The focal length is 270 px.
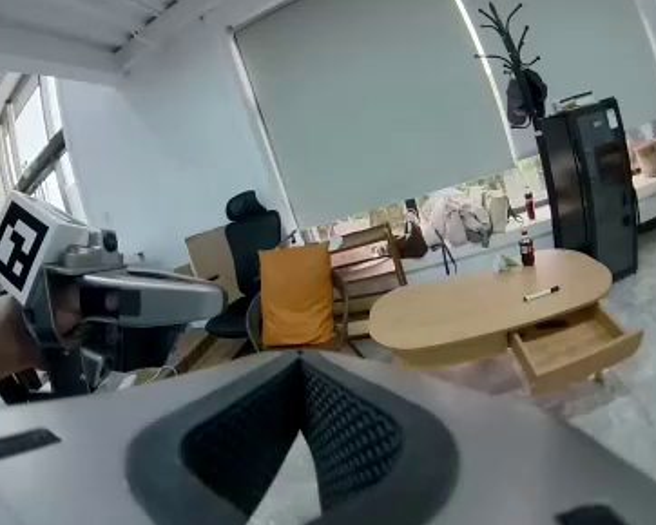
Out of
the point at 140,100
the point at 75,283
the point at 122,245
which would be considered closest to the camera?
the point at 75,283

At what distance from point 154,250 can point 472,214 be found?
274.9 centimetres

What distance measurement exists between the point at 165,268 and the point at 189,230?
1.788 ft

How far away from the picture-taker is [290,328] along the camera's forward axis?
132.3 cm

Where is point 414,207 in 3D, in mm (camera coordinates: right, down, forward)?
(656, -407, 2003)

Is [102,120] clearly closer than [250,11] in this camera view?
No

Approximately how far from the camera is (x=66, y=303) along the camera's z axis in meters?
0.16

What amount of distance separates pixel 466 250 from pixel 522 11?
6.004 feet

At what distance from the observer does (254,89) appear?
1885mm

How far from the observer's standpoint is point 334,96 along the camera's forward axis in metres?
1.80

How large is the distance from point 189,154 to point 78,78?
1.31 metres

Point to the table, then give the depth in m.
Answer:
(486, 306), 0.991 m

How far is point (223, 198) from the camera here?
6.654ft

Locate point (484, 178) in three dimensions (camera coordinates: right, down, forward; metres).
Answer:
(1.158, -0.583, 1.805)

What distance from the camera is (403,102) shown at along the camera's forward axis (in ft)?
5.66

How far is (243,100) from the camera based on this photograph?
176.3 centimetres

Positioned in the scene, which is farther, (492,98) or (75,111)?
(75,111)

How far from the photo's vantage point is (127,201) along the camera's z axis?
226.8 cm
